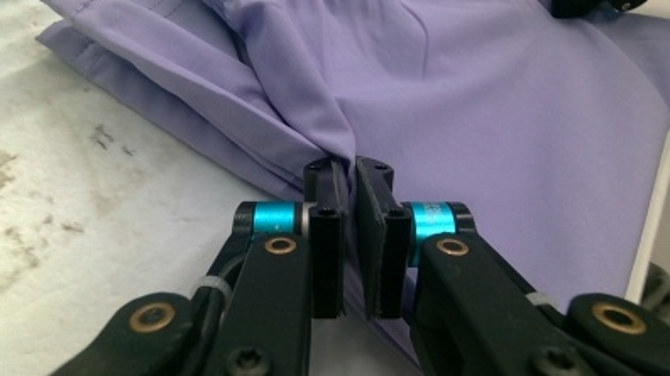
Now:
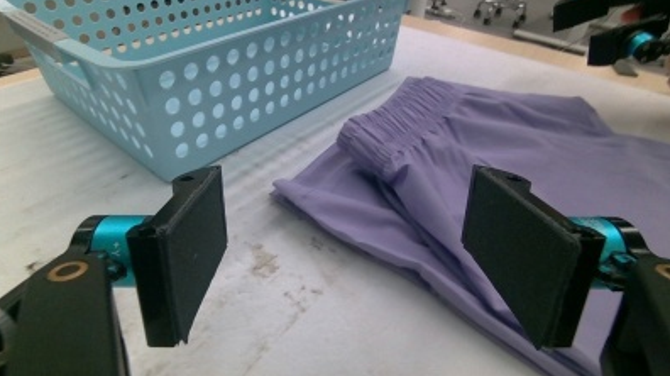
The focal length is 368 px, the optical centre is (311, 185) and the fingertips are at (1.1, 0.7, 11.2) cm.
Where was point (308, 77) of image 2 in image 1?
out of view
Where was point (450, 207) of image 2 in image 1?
[336, 86]
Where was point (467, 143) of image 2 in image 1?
out of view
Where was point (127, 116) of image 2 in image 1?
out of view
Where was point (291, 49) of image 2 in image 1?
out of view
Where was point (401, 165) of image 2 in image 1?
[251, 1]
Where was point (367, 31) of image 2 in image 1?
out of view
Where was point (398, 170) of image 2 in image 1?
[245, 10]
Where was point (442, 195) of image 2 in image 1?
[325, 64]
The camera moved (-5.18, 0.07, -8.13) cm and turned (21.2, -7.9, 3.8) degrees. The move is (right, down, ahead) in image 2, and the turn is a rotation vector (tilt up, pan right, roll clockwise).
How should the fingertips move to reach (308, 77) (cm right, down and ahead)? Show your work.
In image 1: out of view, so can't triangulate
Depth by eye ≈ 29.0 cm
Right of the camera = (x − centre x) × depth ÷ focal length = (308 − 311) × 29.0 ÷ 368 = -0.2 cm
Down from the camera = (y − centre y) × depth ÷ focal length = (77 − 185) × 29.0 ÷ 368 = -8.5 cm
From the fingertips = (right, down, depth) − fingertips = (-0.2, -8.5, 29.0) − (1.1, 0.7, 11.2) = (-1.3, -9.2, 17.8) cm
If I closed now, would that point be between the fingertips? no
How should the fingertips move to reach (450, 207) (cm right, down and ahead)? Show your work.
In image 1: (336, 86)
Lens distortion: small
Corrected for the turn = (336, 86) rotated by (-21.2, 7.9, -3.8) degrees = (385, 221)
Disparity in x = 385 − 450 = -65 px
Pixels from centre = 385 − 311 = 74 px
Depth = (focal length × move right − pixels from centre × move ahead) ÷ disparity = (368 × (-5.18) − 74 × (-8.13)) ÷ (-65) = (-1906.24 − (-601.62)) ÷ (-65) = -1304.62 ÷ (-65) = 20.1 cm
Right of the camera = (x − centre x) × depth ÷ focal length = (450 − 311) × 20.1 ÷ 368 = 7.6 cm
Down from the camera = (y − centre y) × depth ÷ focal length = (207 − 185) × 20.1 ÷ 368 = 1.2 cm
From the fingertips = (right, down, depth) − fingertips = (7.6, 1.2, 20.1) − (1.1, 0.7, 11.2) = (6.5, 0.5, 8.9) cm
If I closed now, would that point be between the fingertips? no
